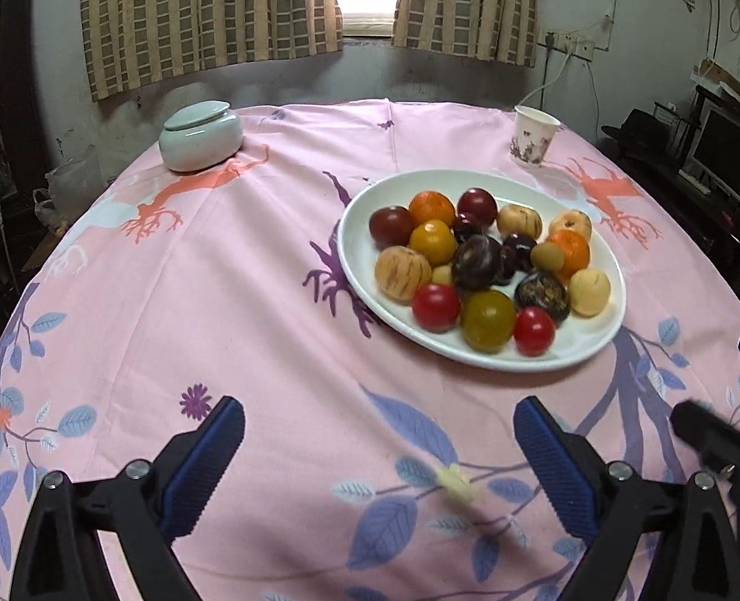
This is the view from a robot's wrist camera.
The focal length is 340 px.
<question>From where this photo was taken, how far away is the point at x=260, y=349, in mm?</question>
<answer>231 millimeters</answer>
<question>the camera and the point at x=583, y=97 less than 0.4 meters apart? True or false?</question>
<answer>False</answer>
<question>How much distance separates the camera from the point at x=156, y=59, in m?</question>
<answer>0.754 meters</answer>
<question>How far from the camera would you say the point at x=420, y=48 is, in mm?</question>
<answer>818 millimeters</answer>
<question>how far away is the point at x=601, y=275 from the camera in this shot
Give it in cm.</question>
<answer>22.7 centimeters</answer>
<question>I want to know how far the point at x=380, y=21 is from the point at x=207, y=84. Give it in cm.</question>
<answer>60.7 centimeters</answer>
